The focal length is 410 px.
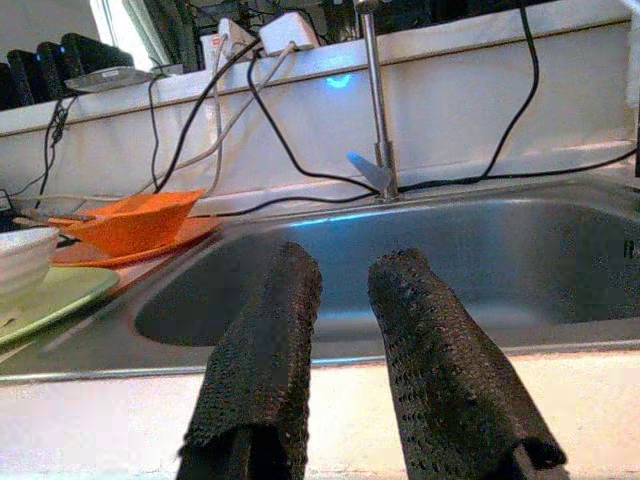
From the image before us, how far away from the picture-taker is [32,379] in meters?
0.23

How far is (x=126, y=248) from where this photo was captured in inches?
18.89

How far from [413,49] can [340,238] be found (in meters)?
0.28

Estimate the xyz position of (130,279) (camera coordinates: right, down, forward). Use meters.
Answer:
(-0.197, 0.047, 0.413)

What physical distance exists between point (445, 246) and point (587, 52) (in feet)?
1.07

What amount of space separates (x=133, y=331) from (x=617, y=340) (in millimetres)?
286

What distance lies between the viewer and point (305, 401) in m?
0.06

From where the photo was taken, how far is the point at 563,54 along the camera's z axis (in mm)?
543

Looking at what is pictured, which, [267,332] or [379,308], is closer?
[267,332]

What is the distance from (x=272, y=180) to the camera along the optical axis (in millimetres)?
658

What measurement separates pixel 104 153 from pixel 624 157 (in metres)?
0.80

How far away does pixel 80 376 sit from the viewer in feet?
0.74

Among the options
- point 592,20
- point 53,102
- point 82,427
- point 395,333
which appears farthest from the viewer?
point 53,102

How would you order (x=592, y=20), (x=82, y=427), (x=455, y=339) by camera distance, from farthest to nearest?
(x=592, y=20) > (x=82, y=427) > (x=455, y=339)

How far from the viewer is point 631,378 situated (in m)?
0.15

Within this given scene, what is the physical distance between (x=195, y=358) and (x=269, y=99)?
48.3 centimetres

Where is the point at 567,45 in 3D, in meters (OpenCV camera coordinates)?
(0.336, -0.256, 0.539)

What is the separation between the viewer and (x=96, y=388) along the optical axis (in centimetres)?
20.9

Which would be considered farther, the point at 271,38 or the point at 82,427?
the point at 271,38

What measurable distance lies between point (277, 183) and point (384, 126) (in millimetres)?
200

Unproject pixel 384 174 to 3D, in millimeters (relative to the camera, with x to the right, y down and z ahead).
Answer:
(88, -83, 551)

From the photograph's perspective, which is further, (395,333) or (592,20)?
(592,20)

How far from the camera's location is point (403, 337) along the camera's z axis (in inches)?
3.22
